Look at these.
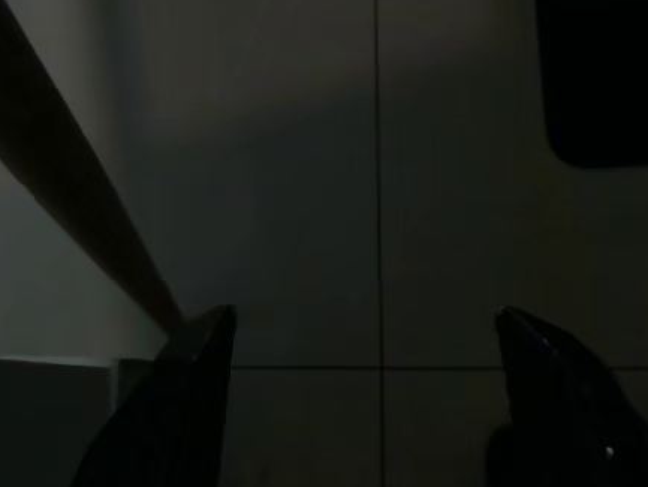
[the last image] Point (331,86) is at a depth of 0.84 metres.
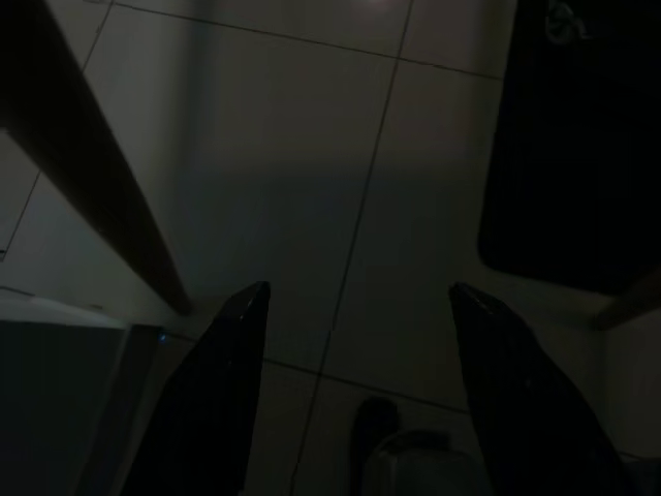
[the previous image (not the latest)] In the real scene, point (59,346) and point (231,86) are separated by 0.43 metres, point to point.
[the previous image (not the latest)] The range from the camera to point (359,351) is 0.74 metres.
